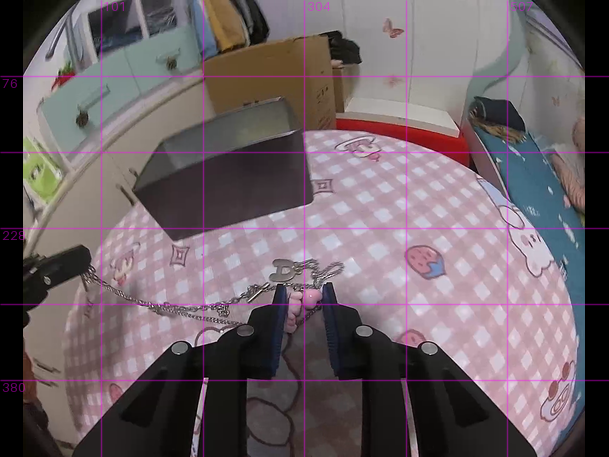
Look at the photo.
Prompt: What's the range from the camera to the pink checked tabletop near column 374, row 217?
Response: approximately 6.5 inches

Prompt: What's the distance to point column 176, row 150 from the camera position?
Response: approximately 7.7 inches

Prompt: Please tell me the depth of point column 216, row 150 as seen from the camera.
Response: approximately 8.4 inches

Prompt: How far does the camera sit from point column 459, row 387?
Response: approximately 1.7 inches

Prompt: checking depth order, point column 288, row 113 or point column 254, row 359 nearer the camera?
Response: point column 254, row 359

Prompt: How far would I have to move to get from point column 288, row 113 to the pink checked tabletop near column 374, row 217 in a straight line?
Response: approximately 5.2 inches

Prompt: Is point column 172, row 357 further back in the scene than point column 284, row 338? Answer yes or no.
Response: no

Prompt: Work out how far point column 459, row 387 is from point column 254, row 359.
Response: approximately 2.8 inches

